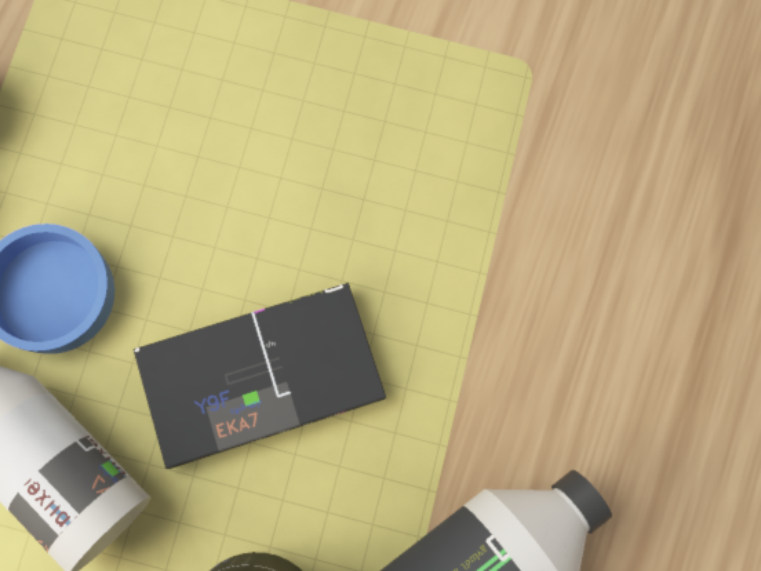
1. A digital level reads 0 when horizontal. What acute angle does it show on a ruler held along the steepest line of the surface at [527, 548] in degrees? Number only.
10
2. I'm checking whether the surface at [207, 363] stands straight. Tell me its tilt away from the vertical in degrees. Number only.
90
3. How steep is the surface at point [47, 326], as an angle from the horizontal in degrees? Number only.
0
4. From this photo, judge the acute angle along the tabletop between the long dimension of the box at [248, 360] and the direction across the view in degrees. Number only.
18
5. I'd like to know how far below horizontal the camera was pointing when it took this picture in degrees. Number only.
77
